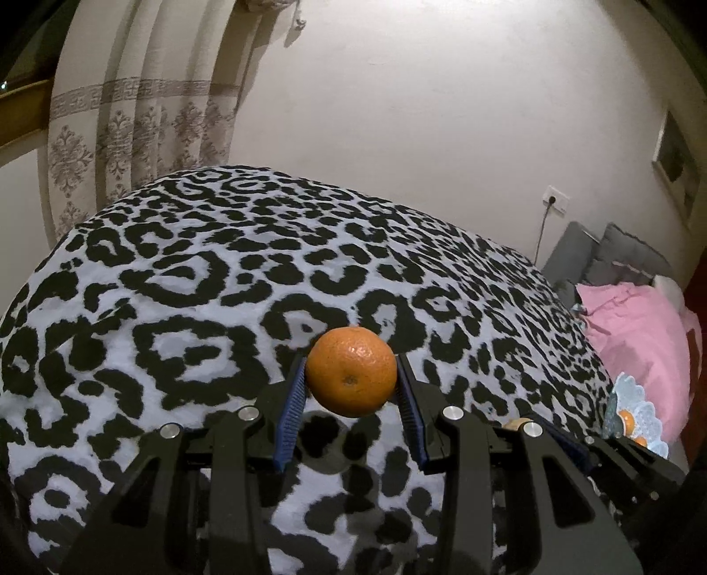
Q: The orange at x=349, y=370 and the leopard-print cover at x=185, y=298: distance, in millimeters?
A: 151 mm
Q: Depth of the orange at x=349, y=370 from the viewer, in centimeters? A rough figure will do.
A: 10 cm
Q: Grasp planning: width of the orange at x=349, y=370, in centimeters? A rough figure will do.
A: 4 cm
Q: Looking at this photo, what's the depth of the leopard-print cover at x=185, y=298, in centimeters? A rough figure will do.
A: 18 cm
